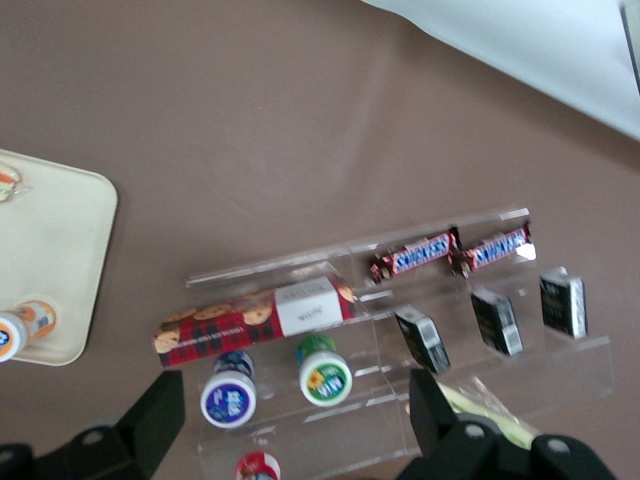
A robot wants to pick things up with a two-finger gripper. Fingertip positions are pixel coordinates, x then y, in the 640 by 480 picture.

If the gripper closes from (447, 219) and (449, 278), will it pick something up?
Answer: Yes

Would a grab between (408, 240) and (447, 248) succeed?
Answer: No

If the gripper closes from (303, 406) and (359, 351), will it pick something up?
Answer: Yes

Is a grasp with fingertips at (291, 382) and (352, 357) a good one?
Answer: Yes

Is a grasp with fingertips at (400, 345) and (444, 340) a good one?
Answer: Yes

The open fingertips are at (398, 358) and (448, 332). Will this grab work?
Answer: Yes

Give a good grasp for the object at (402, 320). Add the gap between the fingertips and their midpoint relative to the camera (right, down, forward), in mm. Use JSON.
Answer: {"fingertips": [[402, 348], [440, 331]], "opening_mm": 53, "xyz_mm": [123, 126, 487]}

